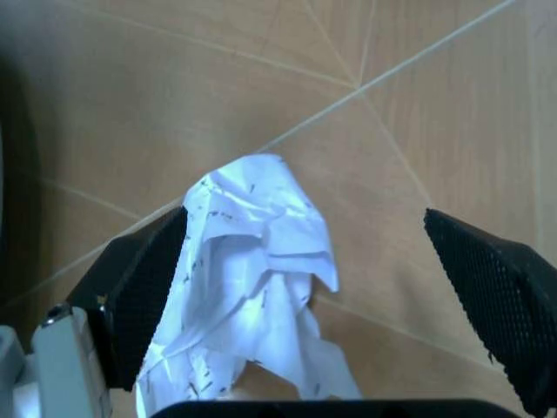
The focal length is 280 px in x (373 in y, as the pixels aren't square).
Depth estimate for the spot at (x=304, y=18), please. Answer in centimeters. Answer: 30.5 cm
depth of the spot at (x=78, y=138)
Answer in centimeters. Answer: 27.3 cm
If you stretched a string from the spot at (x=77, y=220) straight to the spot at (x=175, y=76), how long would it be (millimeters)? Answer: 140 mm
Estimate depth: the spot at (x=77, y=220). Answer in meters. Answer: 0.249 m
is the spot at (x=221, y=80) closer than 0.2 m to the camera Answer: No
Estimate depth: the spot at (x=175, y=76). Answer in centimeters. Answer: 29.2 cm
